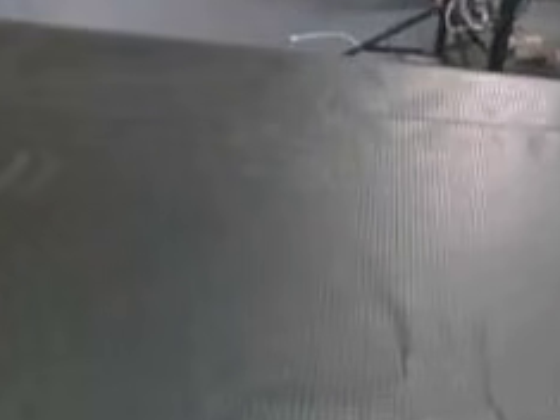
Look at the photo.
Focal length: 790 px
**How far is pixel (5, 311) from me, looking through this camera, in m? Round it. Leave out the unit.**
0.29

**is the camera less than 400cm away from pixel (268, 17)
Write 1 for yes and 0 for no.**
1

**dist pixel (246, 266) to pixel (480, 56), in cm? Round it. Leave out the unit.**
215

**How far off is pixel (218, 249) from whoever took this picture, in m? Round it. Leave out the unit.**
0.32

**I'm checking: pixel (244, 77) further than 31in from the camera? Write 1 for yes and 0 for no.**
0

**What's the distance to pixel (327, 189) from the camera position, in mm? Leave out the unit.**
368

